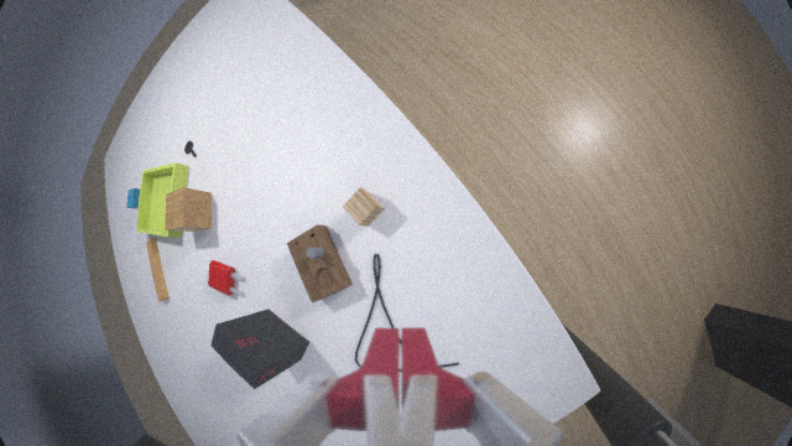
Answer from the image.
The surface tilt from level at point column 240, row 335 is 90°.
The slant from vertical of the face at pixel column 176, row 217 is 89°.
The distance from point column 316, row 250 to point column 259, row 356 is 5.2 in.
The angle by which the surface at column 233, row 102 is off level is 0°.
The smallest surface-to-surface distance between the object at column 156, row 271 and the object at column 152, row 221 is 0.4 in.
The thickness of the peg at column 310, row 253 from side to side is 0.4 in.
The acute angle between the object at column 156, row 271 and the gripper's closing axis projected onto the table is 65°.
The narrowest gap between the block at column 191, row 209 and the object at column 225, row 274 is 2.1 in.
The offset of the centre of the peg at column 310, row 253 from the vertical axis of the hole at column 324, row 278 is 1.2 in.
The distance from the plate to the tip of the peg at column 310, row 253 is 0.7 in.
